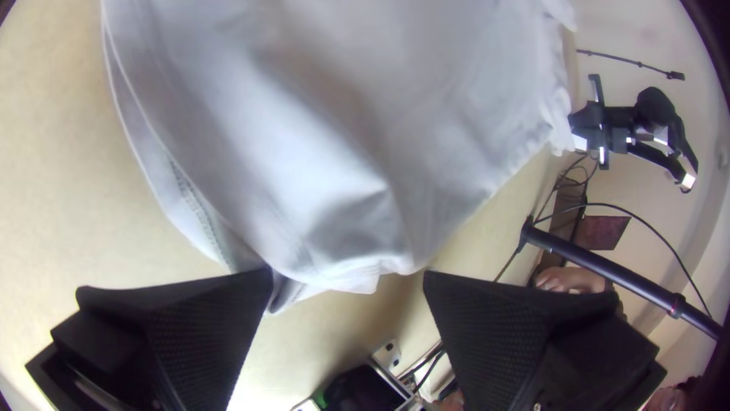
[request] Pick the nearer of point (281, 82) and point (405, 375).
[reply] Point (281, 82).
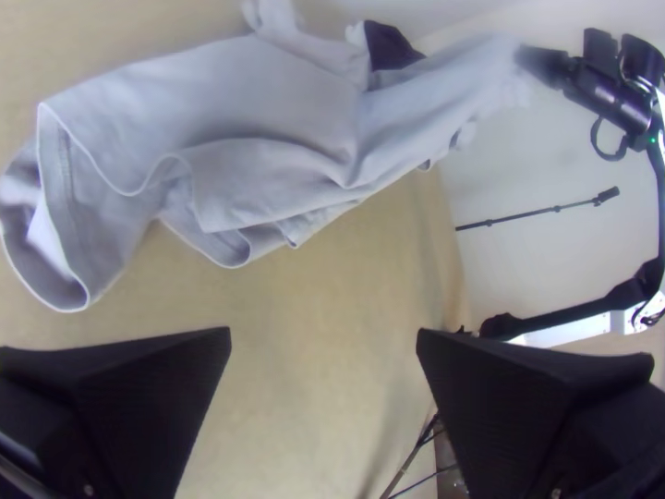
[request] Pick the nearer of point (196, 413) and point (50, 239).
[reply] Point (196, 413).
